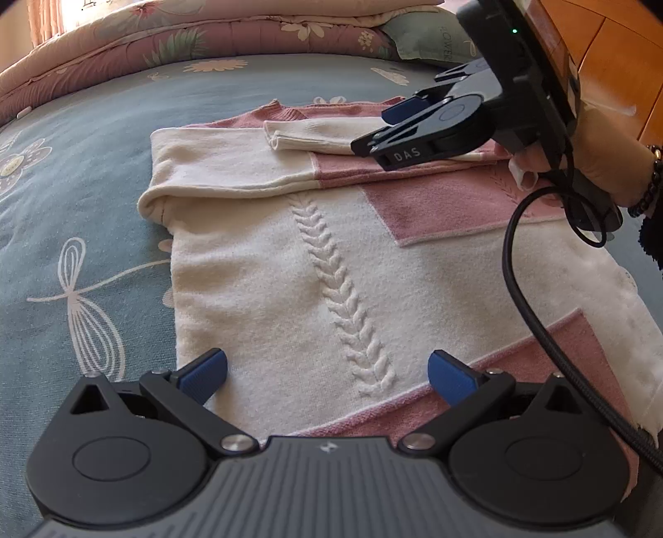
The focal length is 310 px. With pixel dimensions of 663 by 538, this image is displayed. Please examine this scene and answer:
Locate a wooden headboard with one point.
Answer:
(613, 62)

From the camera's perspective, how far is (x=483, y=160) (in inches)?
12.08

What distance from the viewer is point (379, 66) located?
24.87 inches

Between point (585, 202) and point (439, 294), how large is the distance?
0.12 m

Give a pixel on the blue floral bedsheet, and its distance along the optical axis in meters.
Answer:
(83,207), 0.211 meters

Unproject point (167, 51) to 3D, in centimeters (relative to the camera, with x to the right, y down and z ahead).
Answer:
(-41.5, -58.8, 55.2)

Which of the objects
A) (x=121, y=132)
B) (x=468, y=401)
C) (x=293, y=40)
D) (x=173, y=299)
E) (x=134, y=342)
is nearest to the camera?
(x=468, y=401)

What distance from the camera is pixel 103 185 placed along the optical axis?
0.23m

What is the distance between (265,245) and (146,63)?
772 millimetres

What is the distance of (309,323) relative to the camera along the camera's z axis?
167mm

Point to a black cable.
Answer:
[515, 292]

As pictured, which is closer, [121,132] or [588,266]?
[588,266]

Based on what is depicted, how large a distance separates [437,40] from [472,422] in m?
0.94

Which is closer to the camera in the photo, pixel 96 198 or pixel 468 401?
pixel 468 401

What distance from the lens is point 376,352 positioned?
0.16 meters

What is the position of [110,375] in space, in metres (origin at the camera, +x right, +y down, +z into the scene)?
(-0.118, 0.052, 0.132)

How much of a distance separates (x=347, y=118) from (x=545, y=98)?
0.878 ft

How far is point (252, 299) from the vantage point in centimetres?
17.2

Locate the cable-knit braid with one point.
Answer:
(339, 289)

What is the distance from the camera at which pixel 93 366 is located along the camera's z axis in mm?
133

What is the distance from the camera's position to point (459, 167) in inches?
11.58
